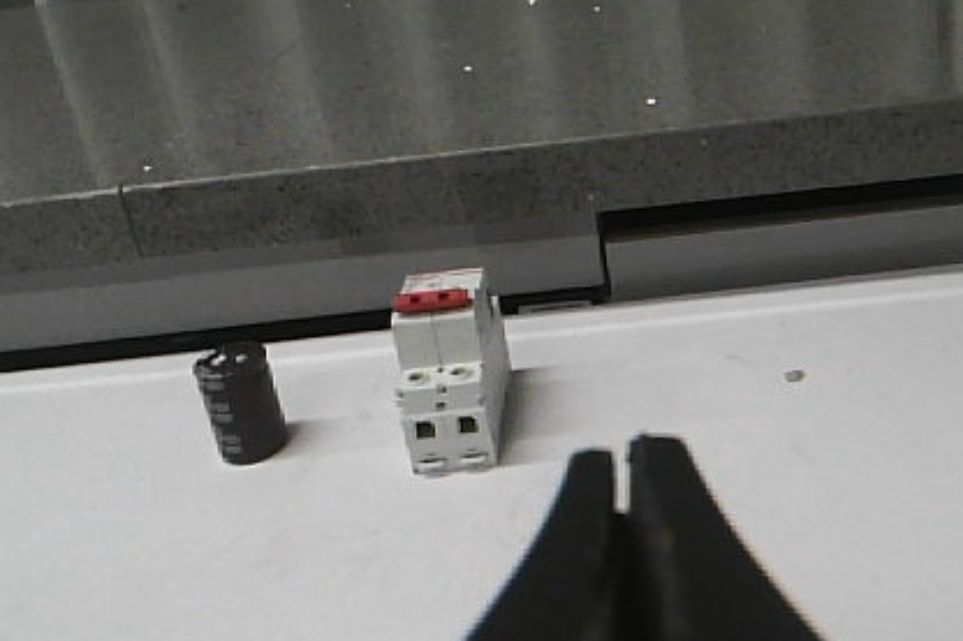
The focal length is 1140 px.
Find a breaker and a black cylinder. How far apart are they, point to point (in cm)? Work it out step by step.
Breaker: pixel (447, 315), depth ~ 46.5 cm
Black cylinder: pixel (237, 385), depth ~ 48.8 cm
Offset in the image plane ~ 9.8 cm
Depth offset = 48.8 - 46.5 = 2.3 cm
Straight-line distance = sqrt(offset in the image plane**2 + depth offset**2) = sqrt(9.8**2 + 2.3**2) = 10.1 cm
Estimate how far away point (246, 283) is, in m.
0.596
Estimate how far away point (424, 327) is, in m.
0.466
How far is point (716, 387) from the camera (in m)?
0.511
